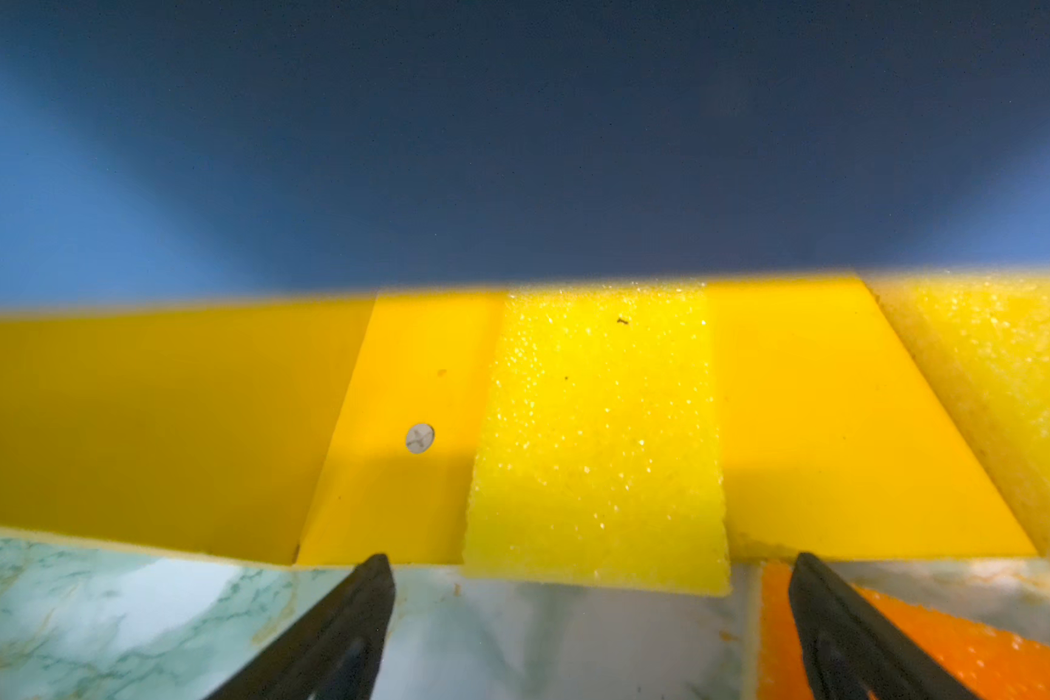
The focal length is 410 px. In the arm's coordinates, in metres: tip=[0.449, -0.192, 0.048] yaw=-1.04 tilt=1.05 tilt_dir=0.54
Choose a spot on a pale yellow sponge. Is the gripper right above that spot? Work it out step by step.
Pale yellow sponge: pixel (597, 502)
Where the gripper would land: (583, 575)
Gap right in the image ≈ 0.003 m
Gap up in the image ≈ 0.015 m
Image right, in the arm's axes = (cos(yaw), sin(yaw)) = (cos(-1.04), sin(-1.04)) = (0.506, -0.862)
Image up, in the arm's axes = (-sin(yaw), cos(yaw)) = (0.862, 0.506)
Move = gap right × image right + gap up × image up = 0.003 × (0.506, -0.862) + 0.015 × (0.862, 0.506) = (0.014, 0.005) m
Goal = tip + move = (0.449, -0.192) + (0.014, 0.005) = (0.463, -0.187) m
Distance to move = √(0.014² + 0.005²) = 0.015 m
Lined up (within 0.02 m)? 0.015 < 0.02, so yes
